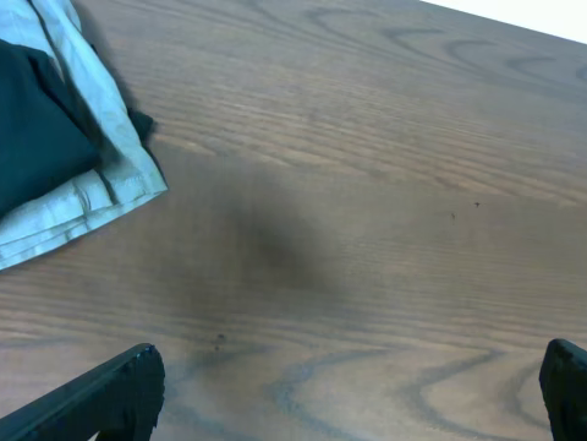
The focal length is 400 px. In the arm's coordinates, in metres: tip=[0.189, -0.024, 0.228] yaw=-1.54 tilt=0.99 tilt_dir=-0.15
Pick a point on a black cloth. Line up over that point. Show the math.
Black cloth: pixel (5, 129)
Going straight down, the gripper lands at: (256, 416)
Gap right in the image ~ -0.178 m
Gap up in the image ~ 0.148 m
Image right, in the arm's axes = (cos(yaw), sin(yaw)) = (cos(-1.54), sin(-1.54)) = (0.031, -1.000)
Image up, in the arm's axes = (-sin(yaw), cos(yaw)) = (1.000, 0.031)
Move = gap right * image right + gap up * image up = -0.178 * (0.031, -1.000) + 0.148 * (1.000, 0.031) = (0.142, 0.183) m
Goal = tip + move = (0.189, -0.024) + (0.142, 0.183) = (0.331, 0.159) m
Distance to move = sqrt(0.142**2 + 0.183**2) = 0.232 m
Already lined up (within 0.02 m)? 0.232 >= 0.02, so no
